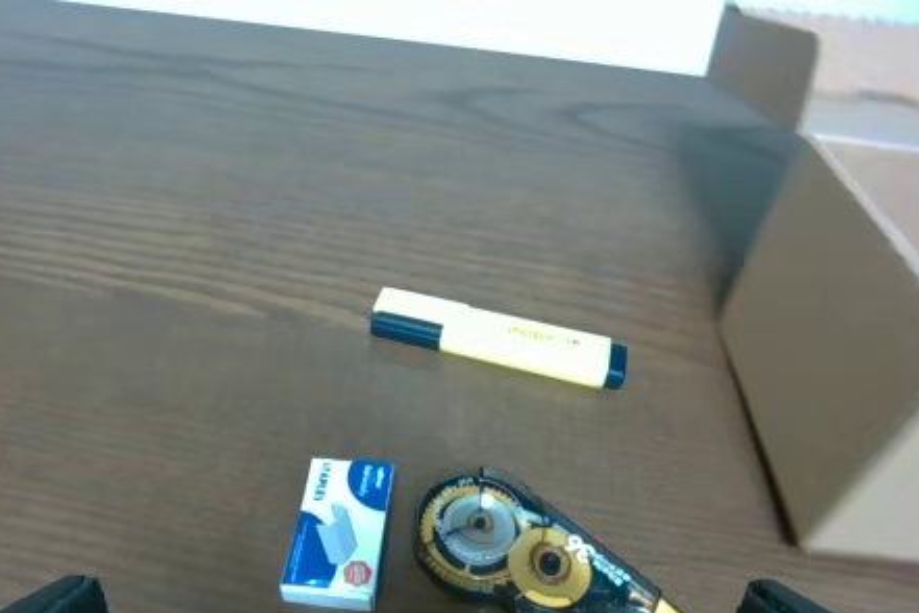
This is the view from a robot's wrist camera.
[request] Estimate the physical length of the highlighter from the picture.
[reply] Best guess, 11.7 cm.
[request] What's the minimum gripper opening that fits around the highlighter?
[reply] 2.3 cm wide.
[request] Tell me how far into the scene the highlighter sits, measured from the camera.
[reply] It's roughly 30.8 cm from the lens.
